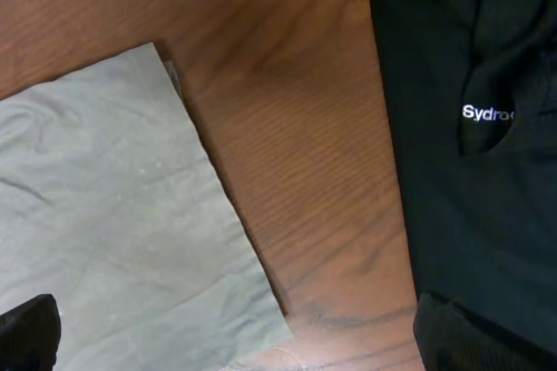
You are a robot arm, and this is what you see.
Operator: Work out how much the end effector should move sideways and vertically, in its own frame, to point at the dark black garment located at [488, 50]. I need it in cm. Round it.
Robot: right by 18 cm, then up by 6 cm
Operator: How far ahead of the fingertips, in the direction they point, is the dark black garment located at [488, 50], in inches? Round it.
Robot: 8 in
